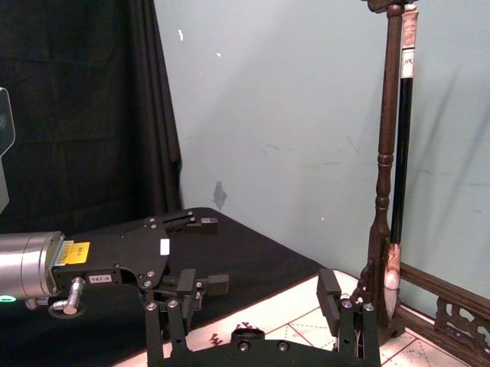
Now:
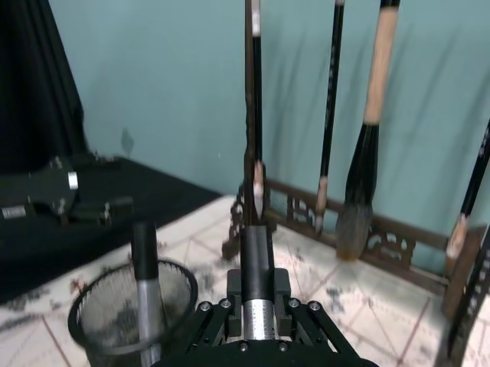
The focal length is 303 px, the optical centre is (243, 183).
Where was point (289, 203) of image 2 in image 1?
[441, 308]
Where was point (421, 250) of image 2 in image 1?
out of view
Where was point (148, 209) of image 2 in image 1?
[237, 276]
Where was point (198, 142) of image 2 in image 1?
[298, 203]
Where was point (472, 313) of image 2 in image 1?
out of view
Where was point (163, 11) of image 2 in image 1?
[271, 66]
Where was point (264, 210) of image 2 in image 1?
[396, 307]
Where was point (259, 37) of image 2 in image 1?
[410, 79]
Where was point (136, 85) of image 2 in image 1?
[235, 139]
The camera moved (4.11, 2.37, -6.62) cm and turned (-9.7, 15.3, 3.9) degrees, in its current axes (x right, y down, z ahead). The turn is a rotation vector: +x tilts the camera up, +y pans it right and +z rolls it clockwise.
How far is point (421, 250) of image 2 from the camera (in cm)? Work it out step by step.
Same point in image 1: out of view, so can't triangulate
Estimated depth ≈ 36.4 cm
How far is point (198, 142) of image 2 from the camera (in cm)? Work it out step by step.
Same point in image 1: (298, 203)
Lens distortion: small
With the camera's turn undone = (298, 203) rotated by (9.7, -15.3, -3.9) degrees = (216, 150)
Shift in x = 216 - 198 = 18 px
Pixels from centre = 216 - 243 = -27 px
Depth = (focal length × move right - pixels from centre × move ahead) / shift = (303 × 4.11 - (-27) × (-6.62)) / 18 = (1245.33 - 178.74) / 18 = 1066.59 / 18 = 59.3 cm
